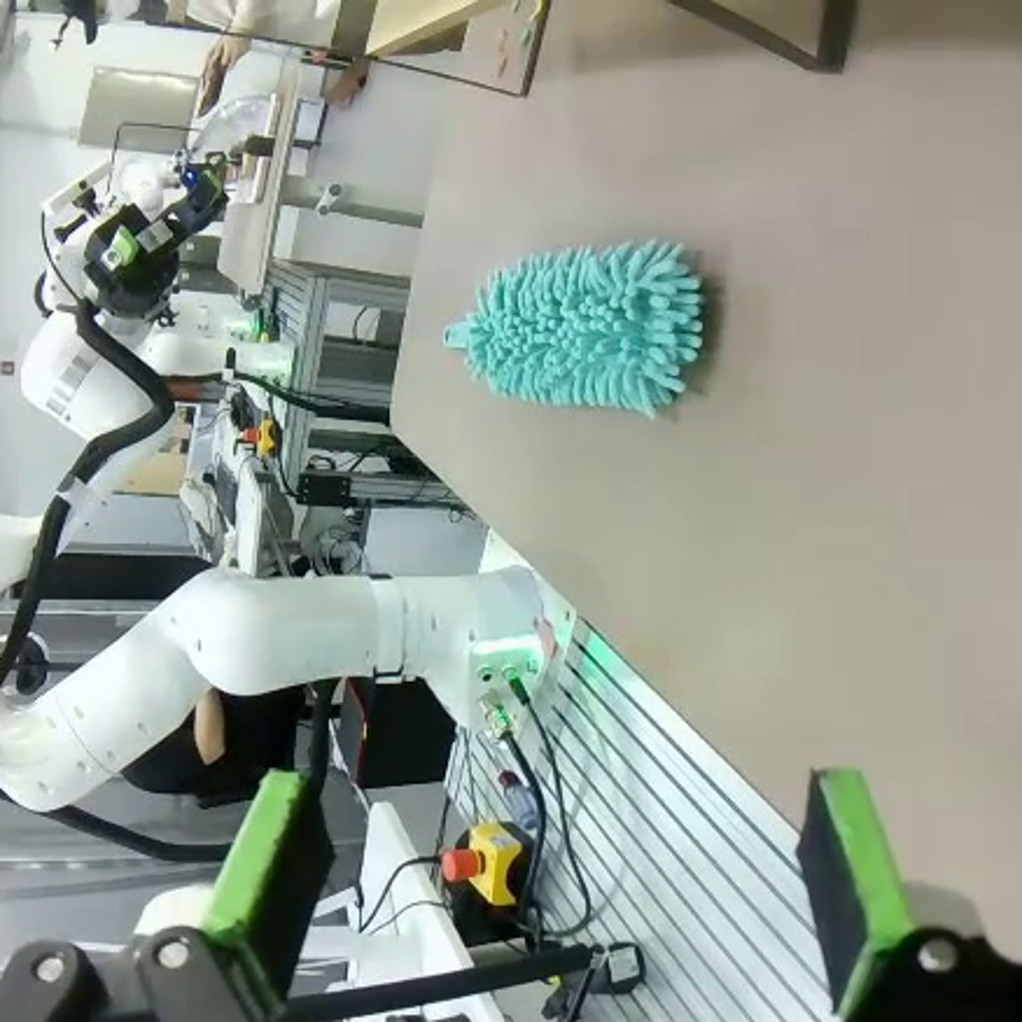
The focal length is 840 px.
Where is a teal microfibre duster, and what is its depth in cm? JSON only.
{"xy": [593, 327], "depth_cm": 55.0}
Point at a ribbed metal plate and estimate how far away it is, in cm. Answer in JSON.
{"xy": [682, 850], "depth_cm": 73.3}
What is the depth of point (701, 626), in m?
0.507
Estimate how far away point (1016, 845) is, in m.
0.311
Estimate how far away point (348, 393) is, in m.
2.266
